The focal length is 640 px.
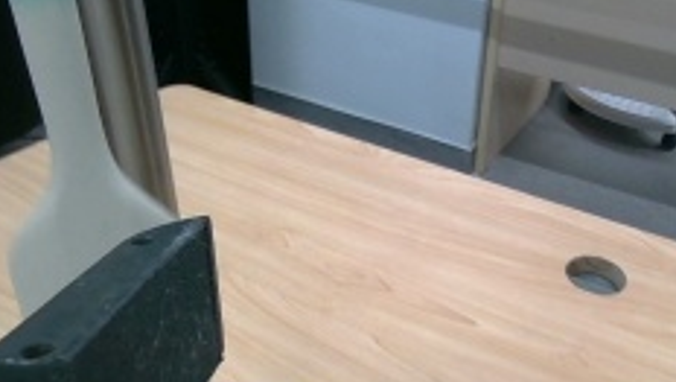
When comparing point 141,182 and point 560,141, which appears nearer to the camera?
point 141,182

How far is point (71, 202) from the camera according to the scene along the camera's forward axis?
224 mm

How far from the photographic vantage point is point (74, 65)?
20.2 centimetres

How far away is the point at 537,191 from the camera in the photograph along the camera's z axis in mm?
1683

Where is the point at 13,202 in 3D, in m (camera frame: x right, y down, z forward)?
(-0.279, 0.011, 0.601)

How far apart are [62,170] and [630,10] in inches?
55.40

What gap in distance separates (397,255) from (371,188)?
0.341 feet

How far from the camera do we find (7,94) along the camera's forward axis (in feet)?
5.732

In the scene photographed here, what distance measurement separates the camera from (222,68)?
175.0 centimetres

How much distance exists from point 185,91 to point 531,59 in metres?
1.016

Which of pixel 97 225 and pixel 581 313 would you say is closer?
pixel 97 225

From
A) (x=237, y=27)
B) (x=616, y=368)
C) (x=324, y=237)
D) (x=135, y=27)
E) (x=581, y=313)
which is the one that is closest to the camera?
(x=135, y=27)

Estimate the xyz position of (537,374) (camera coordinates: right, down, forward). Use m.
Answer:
(0.135, 0.125, 0.412)

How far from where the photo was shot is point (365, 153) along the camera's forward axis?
0.668 meters

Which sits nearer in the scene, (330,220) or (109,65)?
(109,65)

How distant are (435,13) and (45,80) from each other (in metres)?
1.513

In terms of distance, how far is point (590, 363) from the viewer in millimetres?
417

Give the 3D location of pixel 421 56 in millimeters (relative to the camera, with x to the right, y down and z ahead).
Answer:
(227, -360, 1697)

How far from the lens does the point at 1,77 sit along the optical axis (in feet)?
5.637

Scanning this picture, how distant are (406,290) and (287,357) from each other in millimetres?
107

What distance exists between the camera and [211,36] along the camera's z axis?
1.701 m

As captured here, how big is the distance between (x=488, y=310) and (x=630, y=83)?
1.164 metres

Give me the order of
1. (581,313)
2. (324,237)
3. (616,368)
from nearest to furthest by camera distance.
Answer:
(616,368), (581,313), (324,237)
